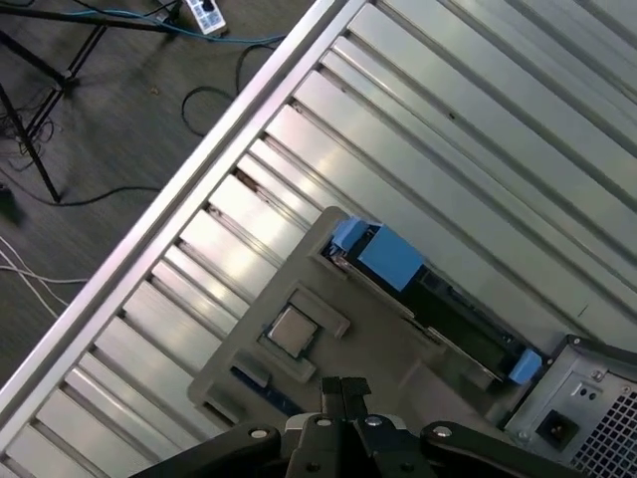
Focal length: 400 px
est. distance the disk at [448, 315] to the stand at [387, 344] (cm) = 15
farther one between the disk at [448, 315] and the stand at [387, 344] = stand
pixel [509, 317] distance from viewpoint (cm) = 35
